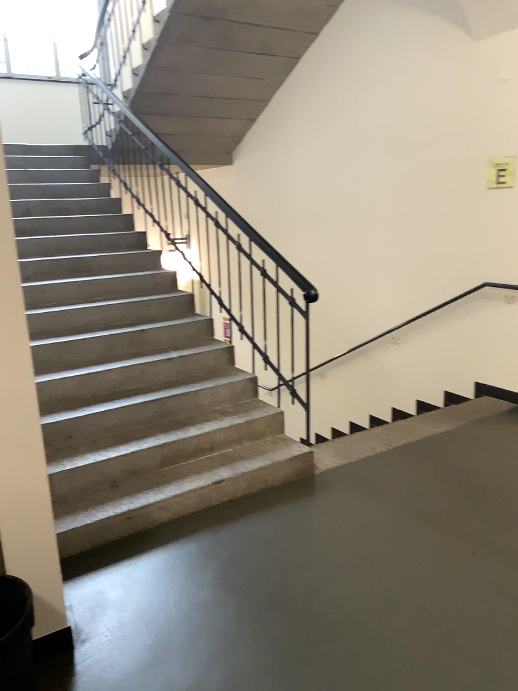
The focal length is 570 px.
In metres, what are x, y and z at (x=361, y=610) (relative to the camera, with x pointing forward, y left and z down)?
(2.17, -0.39, 1.03)

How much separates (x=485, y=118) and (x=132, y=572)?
374 centimetres

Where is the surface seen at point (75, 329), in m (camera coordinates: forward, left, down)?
(3.78, 1.20, -0.06)

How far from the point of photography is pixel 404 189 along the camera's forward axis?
4.80m

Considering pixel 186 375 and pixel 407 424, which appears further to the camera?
pixel 407 424

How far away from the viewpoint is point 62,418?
10.4 feet

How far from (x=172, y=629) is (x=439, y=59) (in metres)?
4.28

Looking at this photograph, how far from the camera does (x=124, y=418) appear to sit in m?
3.28

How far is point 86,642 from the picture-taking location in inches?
80.6

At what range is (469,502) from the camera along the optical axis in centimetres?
292

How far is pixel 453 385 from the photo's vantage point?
184 inches

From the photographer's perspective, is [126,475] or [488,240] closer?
[126,475]

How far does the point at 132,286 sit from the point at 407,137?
255 cm

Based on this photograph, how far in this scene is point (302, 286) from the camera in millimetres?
3127

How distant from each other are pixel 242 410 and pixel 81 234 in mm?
2250

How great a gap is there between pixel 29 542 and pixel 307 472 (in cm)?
176

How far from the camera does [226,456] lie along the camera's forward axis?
10.6ft

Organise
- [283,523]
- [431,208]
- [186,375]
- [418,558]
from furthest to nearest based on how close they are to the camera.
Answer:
[431,208], [186,375], [283,523], [418,558]

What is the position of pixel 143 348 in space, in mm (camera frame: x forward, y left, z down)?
(3812, 764, 69)

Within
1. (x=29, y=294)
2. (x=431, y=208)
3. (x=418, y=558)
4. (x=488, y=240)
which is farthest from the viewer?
(x=431, y=208)

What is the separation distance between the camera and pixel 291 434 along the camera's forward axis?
357 cm

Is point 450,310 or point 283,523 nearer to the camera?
point 283,523

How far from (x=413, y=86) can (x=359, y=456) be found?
3052mm
